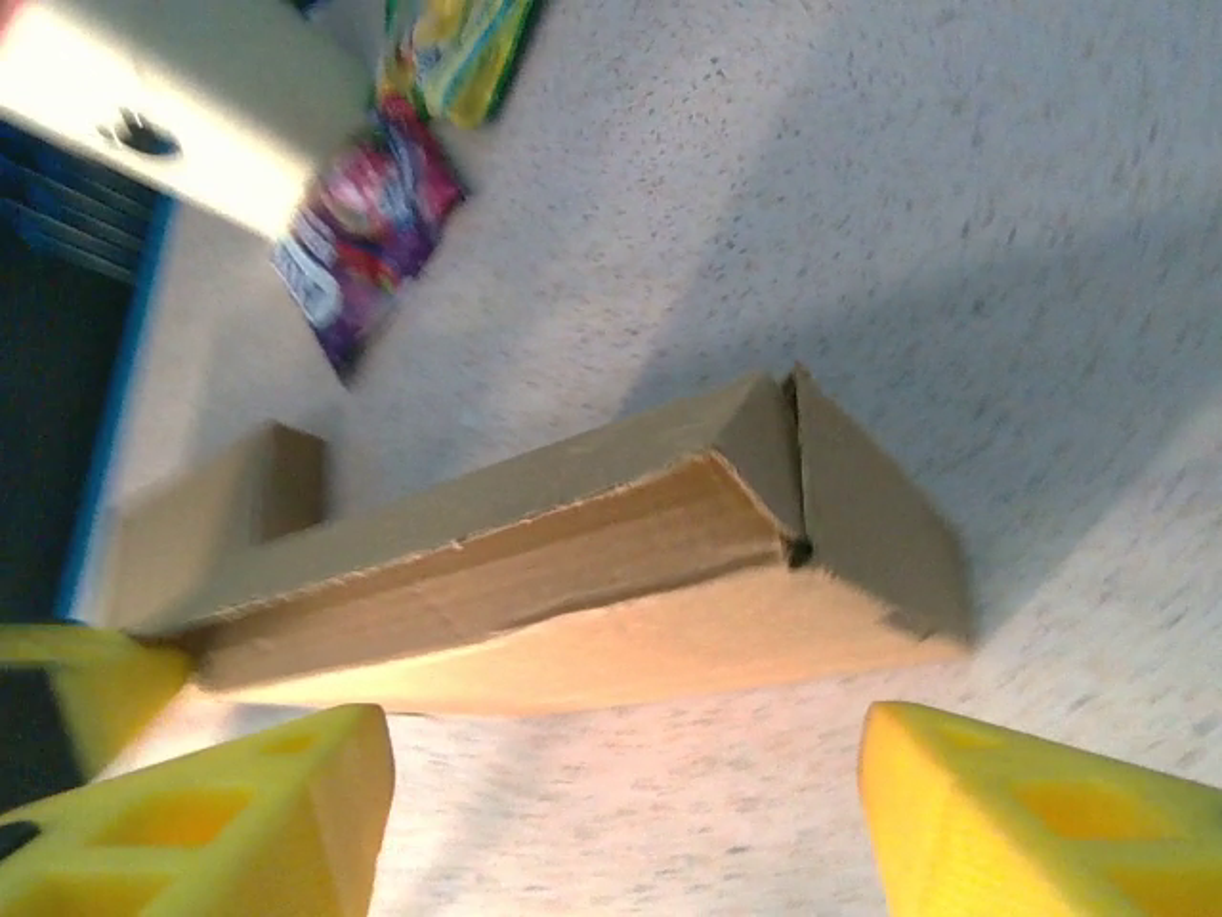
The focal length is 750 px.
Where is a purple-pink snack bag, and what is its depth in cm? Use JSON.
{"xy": [367, 224], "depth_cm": 46.1}
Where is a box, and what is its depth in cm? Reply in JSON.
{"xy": [728, 539], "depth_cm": 13.9}
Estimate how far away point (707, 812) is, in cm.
27.6
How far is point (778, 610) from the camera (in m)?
0.17
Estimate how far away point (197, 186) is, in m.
0.52
